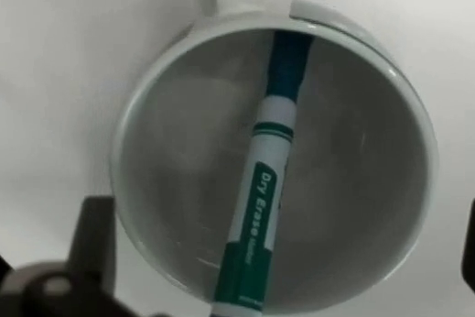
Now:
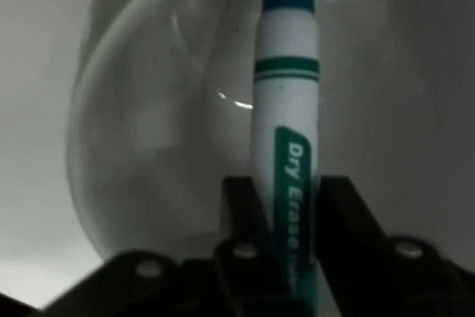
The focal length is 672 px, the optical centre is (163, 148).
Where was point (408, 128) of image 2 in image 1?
[357, 191]
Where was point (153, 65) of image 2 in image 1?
[189, 144]
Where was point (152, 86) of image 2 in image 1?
[188, 158]
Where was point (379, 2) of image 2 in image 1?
[341, 109]
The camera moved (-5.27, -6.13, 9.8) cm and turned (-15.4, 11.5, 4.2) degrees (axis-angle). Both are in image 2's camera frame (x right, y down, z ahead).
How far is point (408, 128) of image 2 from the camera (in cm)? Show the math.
In image 1: (357, 191)
Lens distortion: small
With the camera's turn undone = (357, 191) rotated by (15.4, -11.5, -4.2) degrees = (215, 0)
Parallax in x = 215 - 408 = -193 px
Pixels from centre = 215 - 163 = 52 px
Depth = (focal length · move right - pixels from centre · move ahead) / parallax = (672 · (-5.27) - 52 · 9.8) / (-193) = (-3541.44 - 509.6) / (-193) = -4051.04 / (-193) = 21.0 cm
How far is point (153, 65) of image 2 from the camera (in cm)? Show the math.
In image 1: (189, 144)
Lens distortion: small
With the camera's turn undone = (189, 144) rotated by (15.4, -11.5, -4.2) degrees = (43, -40)
Parallax in x = 43 - 153 = -110 px
Pixels from centre = 43 - 163 = -120 px
Depth = (focal length · move right - pixels from centre · move ahead) / parallax = (672 · (-5.27) - (-120) · 9.8) / (-110) = (-3541.44 - (-1176)) / (-110) = -2365.44 / (-110) = 21.5 cm
